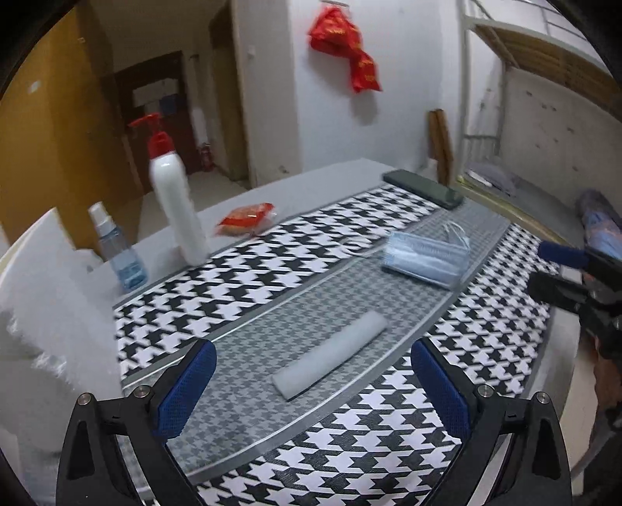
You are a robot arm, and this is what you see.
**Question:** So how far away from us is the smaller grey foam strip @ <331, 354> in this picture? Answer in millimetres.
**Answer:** 181

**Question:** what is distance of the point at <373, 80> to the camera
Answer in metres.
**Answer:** 1.084

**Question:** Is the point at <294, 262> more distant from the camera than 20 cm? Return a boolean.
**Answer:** True

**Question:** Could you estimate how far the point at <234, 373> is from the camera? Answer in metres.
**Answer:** 0.180

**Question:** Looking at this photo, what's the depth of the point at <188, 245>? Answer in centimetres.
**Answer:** 26.1

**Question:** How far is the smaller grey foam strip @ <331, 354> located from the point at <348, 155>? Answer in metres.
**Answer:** 1.533

